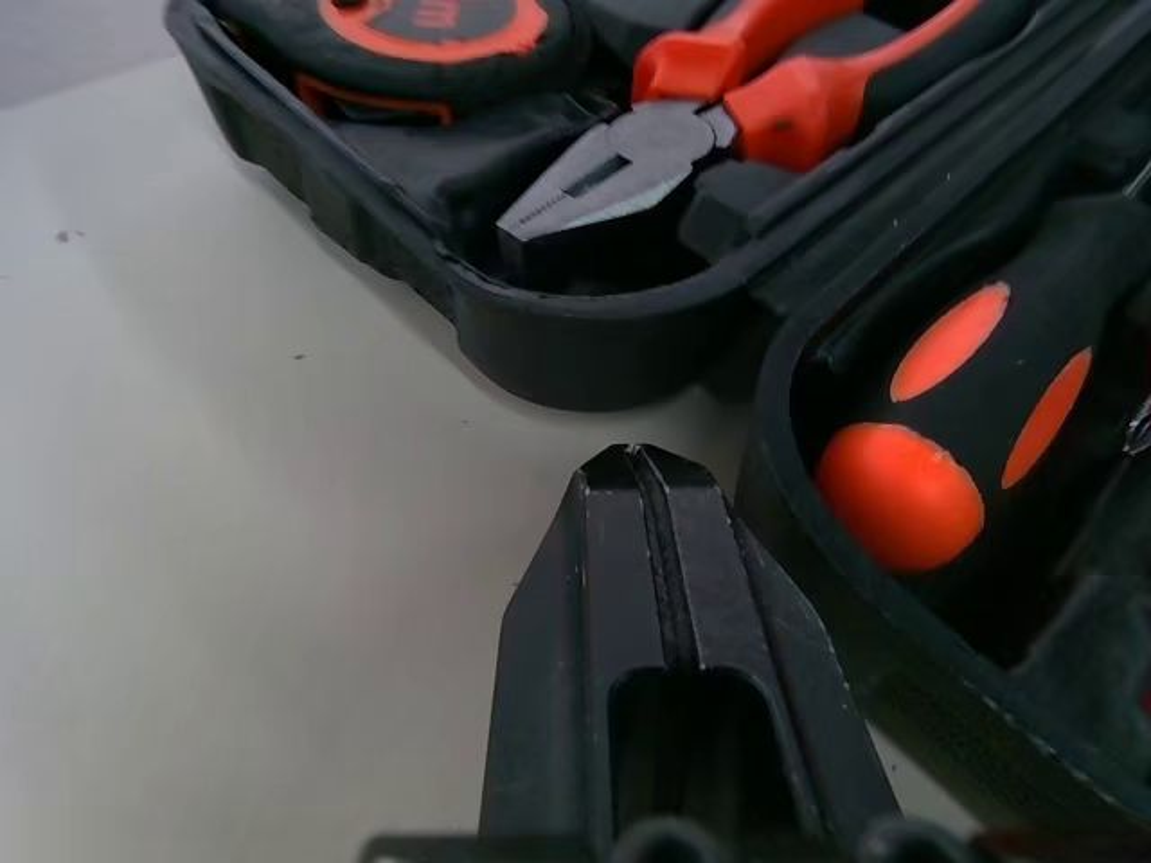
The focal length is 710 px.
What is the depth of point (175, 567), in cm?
10.3
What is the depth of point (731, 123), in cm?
12.9
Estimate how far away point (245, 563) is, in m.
0.104
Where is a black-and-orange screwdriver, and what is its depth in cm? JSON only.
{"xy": [968, 409], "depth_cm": 9.3}
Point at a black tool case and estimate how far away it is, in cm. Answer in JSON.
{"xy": [794, 277], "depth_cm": 10.4}
